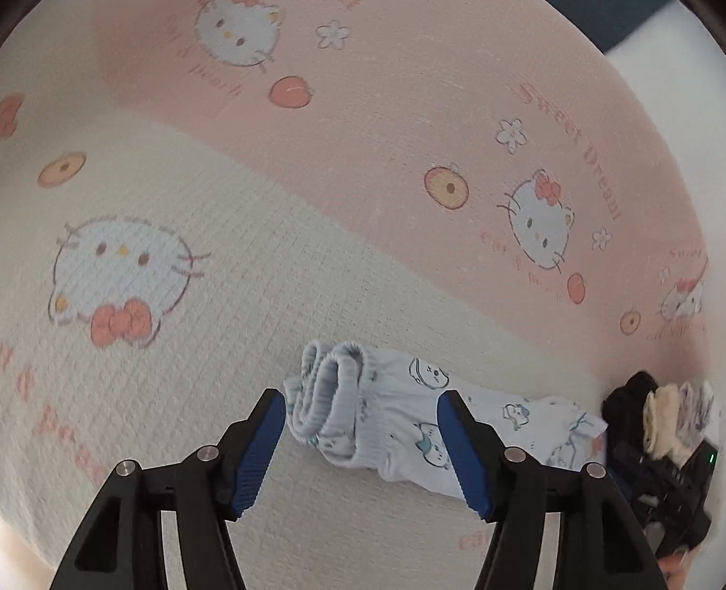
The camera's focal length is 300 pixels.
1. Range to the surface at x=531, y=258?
46.8 cm
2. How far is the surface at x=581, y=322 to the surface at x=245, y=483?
62.0 cm
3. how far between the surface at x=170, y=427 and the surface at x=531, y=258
54.3 cm
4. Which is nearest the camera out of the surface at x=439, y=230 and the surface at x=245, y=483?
The surface at x=245, y=483
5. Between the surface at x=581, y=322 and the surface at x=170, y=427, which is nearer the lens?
The surface at x=170, y=427
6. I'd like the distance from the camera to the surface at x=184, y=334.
17.3 cm
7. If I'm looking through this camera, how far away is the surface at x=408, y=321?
27.1 cm
